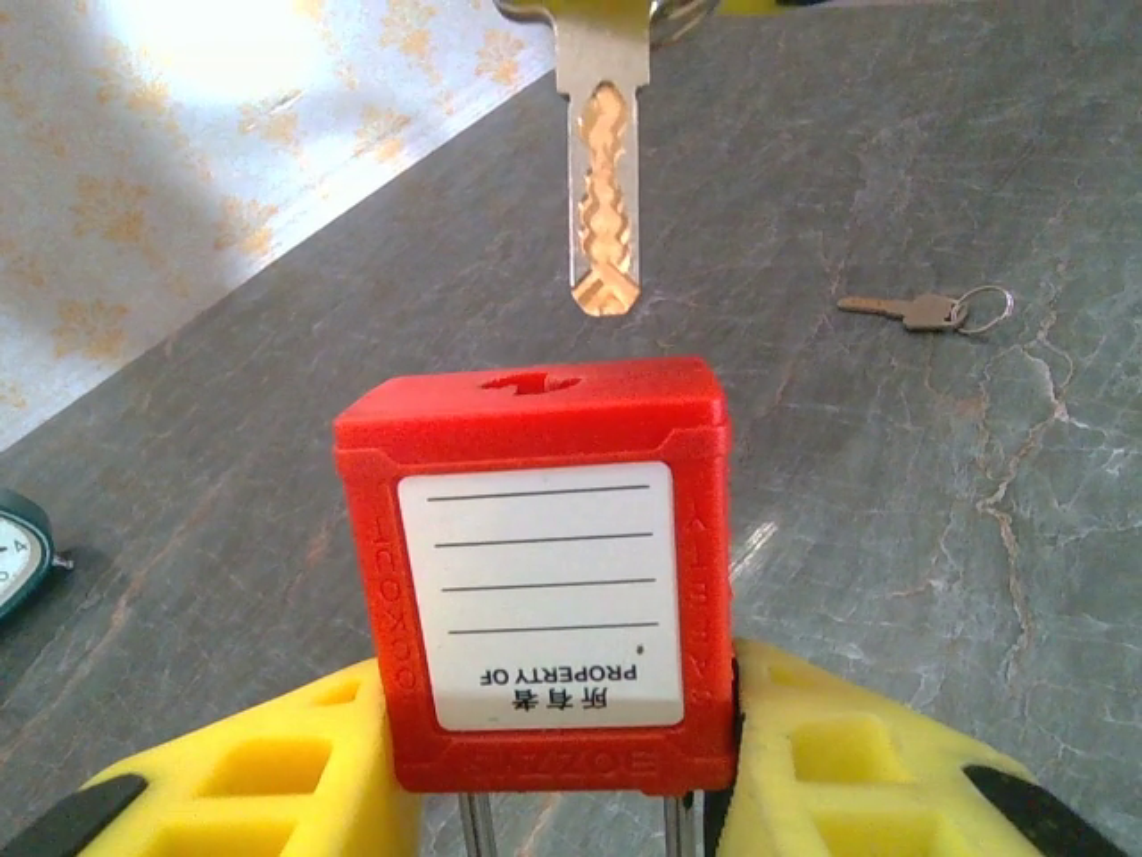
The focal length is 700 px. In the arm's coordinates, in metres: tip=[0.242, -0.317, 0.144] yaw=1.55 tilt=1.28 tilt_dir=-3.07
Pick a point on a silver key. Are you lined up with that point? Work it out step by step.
Silver key: at (602, 199)
Spot straight below the gripper: (571, 690)
Error right in the image ≈ 0.021 m
Error up in the image ≈ 0.025 m
Image right, in the arm's axes = (cos(yaw), sin(yaw)) = (cos(1.55), sin(1.55)) = (0.021, 1.000)
Image up, in the arm's axes = (-sin(yaw), cos(yaw)) = (-1.000, 0.021)
Move = error right × image right + error up × image up = 0.021 × (0.021, 1.000) + 0.025 × (-1.000, 0.021) = (-0.025, 0.022) m
Target = tip + move = (0.242, -0.317) + (-0.025, 0.022) = (0.217, -0.295) m
Length of the move = √((-0.025)² + 0.022²) = 0.033 m
Lined up (within 0.02 m)? 0.033 ≥ 0.02, so no
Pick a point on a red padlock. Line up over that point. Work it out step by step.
Red padlock: at (534, 572)
Spot straight below the gripper: (571, 690)
Error right in the image ≈ 0.006 m, after correcting for the viewing angle (in raw pixels, the point is left of the landing spot)
Error up in the image ≈ -0.002 m
Image right, in the arm's axes = (cos(yaw), sin(yaw)) = (cos(1.55), sin(1.55)) = (0.021, 1.000)
Image up, in the arm's axes = (-sin(yaw), cos(yaw)) = (-1.000, 0.021)
Move = error right × image right + error up × image up = 0.006 × (0.021, 1.000) + (-0.002) × (-1.000, 0.021) = (0.002, 0.006) m
Target = tip + move = (0.242, -0.317) + (0.002, 0.006) = (0.244, -0.311) m
Length of the move = √(0.002² + 0.006²) = 0.006 m
Lined up to begin with (within 0.02 m)? 0.006 < 0.02, so yes
